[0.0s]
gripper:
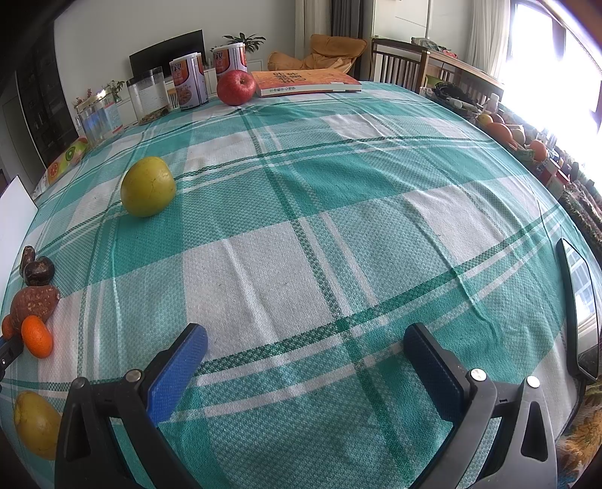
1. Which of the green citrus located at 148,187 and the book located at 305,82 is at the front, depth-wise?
The green citrus.
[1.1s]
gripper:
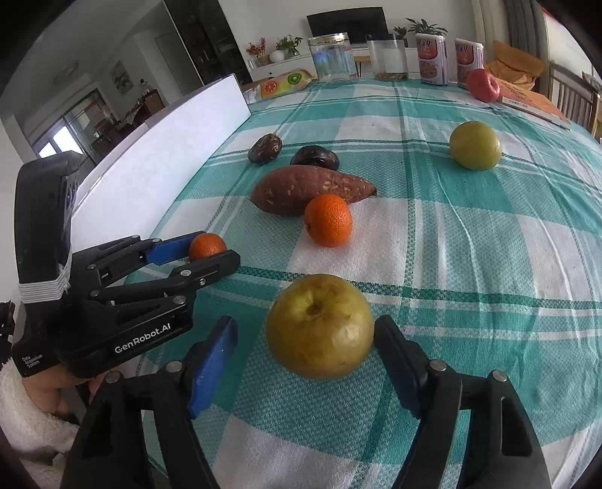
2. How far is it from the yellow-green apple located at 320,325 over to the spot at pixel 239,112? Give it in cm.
Approximately 42.0 cm.
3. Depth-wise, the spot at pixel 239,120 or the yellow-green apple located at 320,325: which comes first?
The yellow-green apple located at 320,325.
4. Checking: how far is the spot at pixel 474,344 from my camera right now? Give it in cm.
Approximately 9.4 cm.
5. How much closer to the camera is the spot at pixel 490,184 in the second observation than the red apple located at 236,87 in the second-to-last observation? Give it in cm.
13.7 cm.
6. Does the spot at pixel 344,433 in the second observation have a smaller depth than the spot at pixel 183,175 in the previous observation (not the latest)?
Yes.
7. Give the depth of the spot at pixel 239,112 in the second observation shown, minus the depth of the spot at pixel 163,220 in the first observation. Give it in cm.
19.4 cm.
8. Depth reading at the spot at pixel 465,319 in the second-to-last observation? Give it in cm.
Approximately 10.9 cm.
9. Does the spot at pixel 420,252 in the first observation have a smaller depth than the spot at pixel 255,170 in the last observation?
Yes.
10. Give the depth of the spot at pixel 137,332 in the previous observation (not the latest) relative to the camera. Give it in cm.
Approximately 10.5 cm.
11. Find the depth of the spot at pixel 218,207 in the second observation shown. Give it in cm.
Approximately 22.4 cm.
